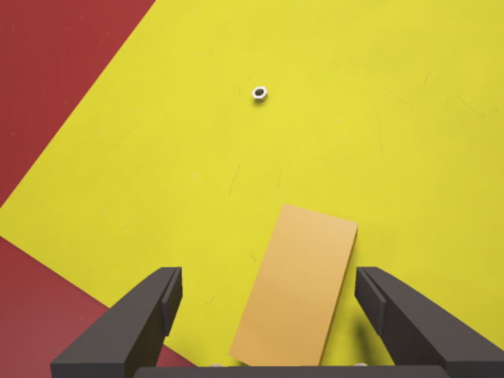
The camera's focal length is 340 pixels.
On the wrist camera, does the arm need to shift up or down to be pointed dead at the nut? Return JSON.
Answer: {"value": "up"}
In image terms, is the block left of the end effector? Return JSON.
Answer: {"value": false}
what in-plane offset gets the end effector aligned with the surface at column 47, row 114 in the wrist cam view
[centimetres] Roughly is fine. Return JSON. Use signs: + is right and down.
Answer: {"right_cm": -18, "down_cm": -7}
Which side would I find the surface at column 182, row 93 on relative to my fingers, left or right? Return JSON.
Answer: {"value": "left"}
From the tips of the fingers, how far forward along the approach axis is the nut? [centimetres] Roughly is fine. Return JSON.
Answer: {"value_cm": 11}
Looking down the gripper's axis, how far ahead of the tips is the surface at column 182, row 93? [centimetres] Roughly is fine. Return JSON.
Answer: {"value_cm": 13}
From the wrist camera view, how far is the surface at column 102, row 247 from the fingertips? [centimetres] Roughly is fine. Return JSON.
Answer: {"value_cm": 12}
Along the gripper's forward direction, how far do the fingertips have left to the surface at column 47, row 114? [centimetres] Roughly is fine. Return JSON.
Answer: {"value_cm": 16}
